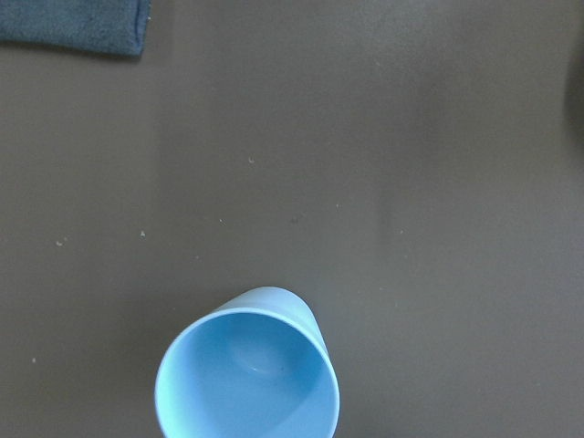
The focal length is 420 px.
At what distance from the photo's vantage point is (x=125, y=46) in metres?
0.24

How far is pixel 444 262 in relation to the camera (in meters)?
0.24

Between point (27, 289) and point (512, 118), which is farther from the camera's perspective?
point (27, 289)

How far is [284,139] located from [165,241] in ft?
0.31

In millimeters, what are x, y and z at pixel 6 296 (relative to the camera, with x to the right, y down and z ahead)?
(-181, 50, 265)

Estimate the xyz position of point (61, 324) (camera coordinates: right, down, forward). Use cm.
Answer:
(-14.5, 6.7, 26.4)

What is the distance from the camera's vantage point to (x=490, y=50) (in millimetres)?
237

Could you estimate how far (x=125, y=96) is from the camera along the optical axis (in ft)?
0.83

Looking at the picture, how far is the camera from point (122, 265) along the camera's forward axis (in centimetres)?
25.9

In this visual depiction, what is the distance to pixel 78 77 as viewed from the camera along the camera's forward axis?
0.832ft

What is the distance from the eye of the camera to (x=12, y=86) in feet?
0.84

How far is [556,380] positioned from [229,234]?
0.688 feet

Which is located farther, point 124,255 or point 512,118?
point 124,255

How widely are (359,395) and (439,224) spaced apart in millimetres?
113

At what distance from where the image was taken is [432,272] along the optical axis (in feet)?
0.81

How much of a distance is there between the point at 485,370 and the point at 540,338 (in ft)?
0.12

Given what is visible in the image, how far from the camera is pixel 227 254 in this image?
254 mm

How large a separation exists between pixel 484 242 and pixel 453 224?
0.067ft

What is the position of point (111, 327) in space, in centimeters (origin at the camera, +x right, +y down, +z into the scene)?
(-11.2, 6.8, 26.1)

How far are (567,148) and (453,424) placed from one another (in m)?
0.17
